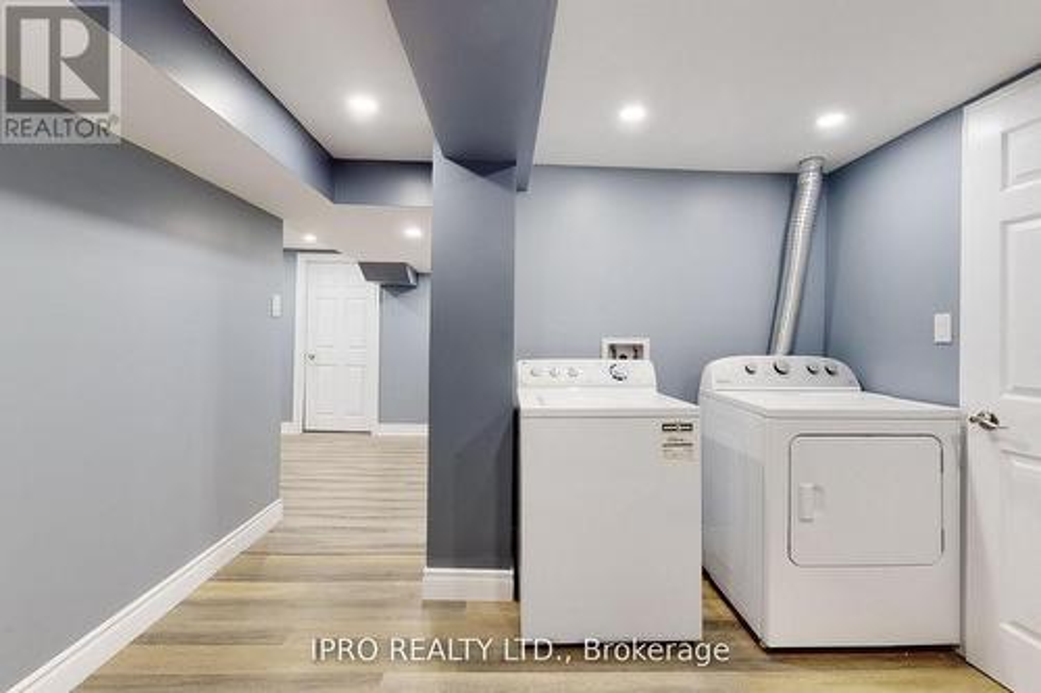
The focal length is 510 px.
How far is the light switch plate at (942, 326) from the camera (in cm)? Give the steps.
Opposite edges: (942, 312), (942, 344)
Physical size ≈ 12.7 cm
Apparent size = 344 − 312 = 32 px
Distance from the camera = focal length × physical size ÷ apparent size = 510 × 12.7 ÷ 32 = 202.4 cm
